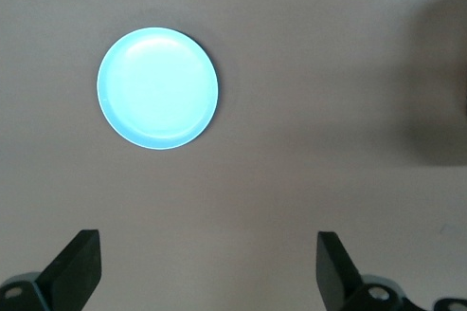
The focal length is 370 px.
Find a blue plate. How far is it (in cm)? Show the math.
Location: (157, 80)
Opposite edges: (157, 27), (157, 149)
Apparent size = 149 - 27 = 122 px
True size ≈ 18.5 cm
Depth = focal length × true size / apparent size = 370 × 18.5 / 122 = 56.1 cm
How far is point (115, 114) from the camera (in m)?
0.575
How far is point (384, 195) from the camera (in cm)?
58.4
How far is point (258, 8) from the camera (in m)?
0.537
